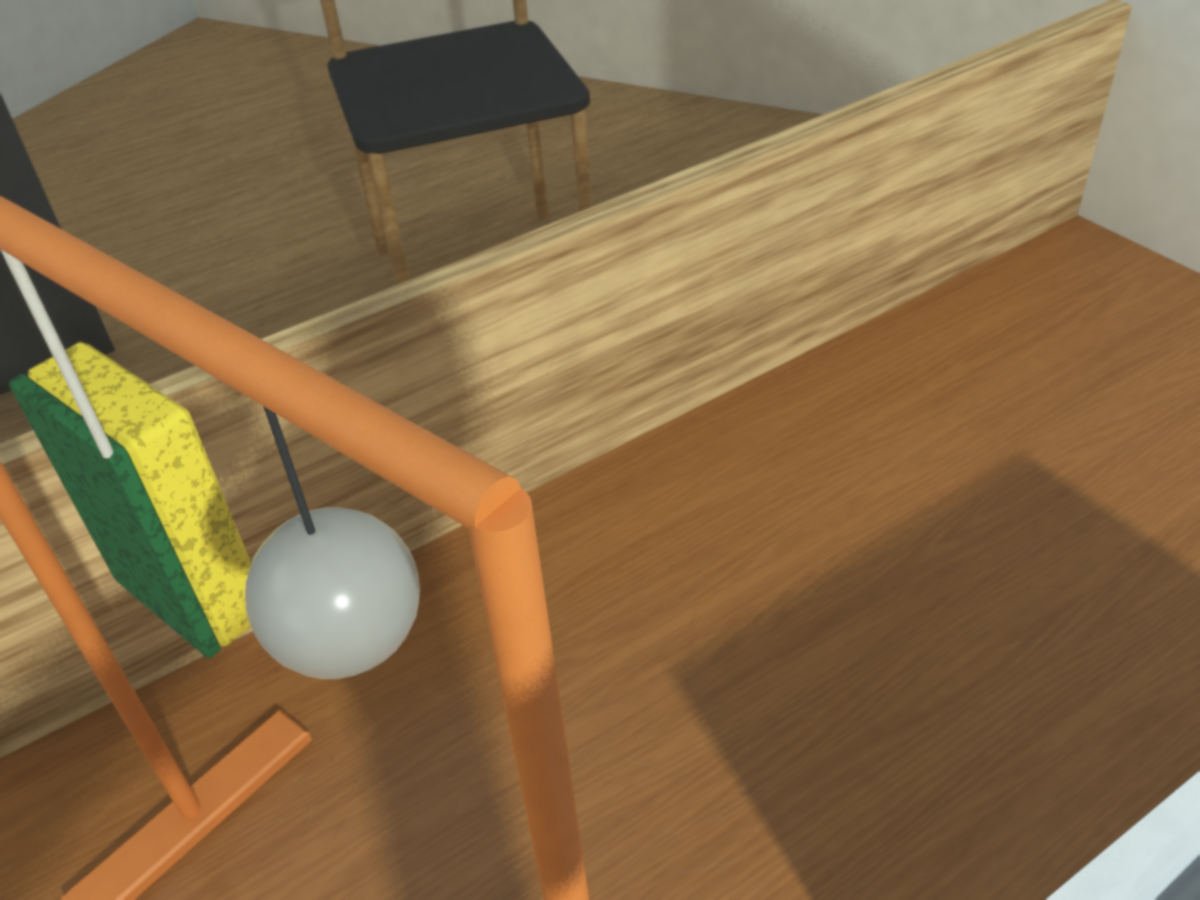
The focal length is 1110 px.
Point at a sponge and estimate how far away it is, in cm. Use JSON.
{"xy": [144, 495], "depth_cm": 35.6}
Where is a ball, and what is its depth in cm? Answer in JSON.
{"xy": [332, 593], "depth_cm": 25.9}
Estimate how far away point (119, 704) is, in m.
0.59
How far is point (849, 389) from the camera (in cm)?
94.6
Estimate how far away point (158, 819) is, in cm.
67.0
